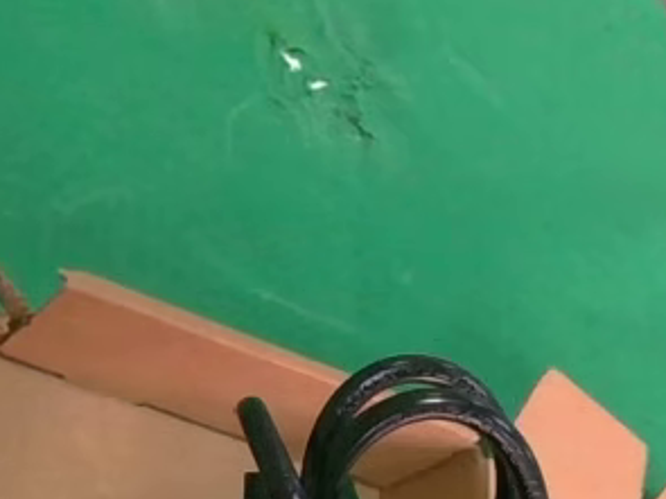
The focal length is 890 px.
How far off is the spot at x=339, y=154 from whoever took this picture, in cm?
approximately 43.3 cm
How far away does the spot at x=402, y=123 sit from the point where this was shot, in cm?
approximately 47.6 cm
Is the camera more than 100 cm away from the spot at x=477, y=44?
no
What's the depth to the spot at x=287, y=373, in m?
approximately 0.295 m
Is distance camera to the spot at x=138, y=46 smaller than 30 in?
yes
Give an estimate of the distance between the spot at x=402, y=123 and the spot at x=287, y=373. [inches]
approximately 8.6 in
